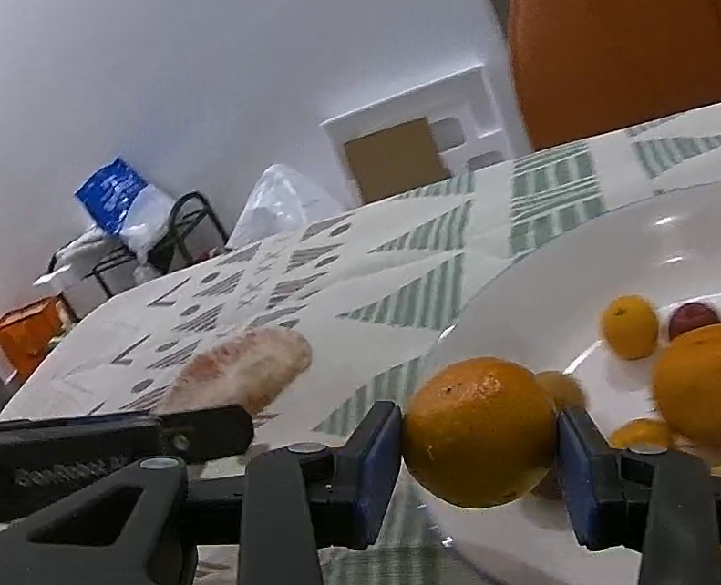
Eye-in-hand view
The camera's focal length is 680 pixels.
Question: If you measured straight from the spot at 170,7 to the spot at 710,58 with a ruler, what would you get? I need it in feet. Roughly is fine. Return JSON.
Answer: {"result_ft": 5}

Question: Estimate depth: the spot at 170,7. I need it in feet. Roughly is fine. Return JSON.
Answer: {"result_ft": 6}

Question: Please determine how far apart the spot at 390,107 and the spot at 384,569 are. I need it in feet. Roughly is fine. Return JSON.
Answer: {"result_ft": 5}

